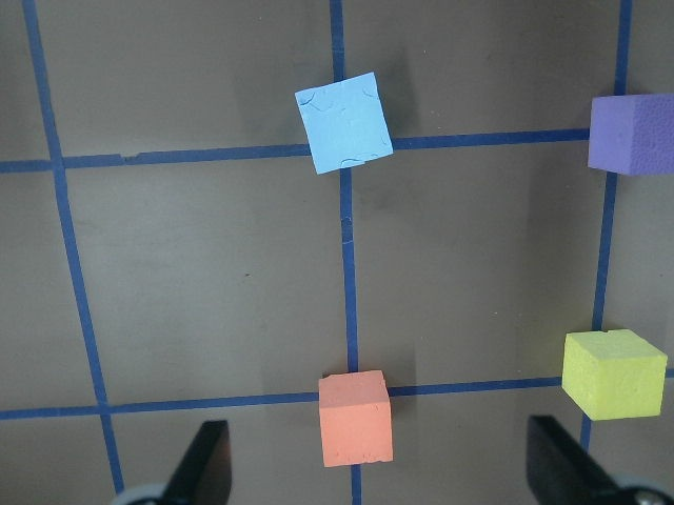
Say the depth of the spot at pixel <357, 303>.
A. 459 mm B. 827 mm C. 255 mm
A. 459 mm
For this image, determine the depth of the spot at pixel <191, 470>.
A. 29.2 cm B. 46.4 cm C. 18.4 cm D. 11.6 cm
D. 11.6 cm
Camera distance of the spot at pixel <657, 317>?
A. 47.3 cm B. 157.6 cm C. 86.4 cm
A. 47.3 cm
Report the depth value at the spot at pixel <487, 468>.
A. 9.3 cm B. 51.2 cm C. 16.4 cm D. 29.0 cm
B. 51.2 cm
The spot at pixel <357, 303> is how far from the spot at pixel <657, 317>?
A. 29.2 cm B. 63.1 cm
A. 29.2 cm
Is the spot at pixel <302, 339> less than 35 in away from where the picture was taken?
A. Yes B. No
A. Yes
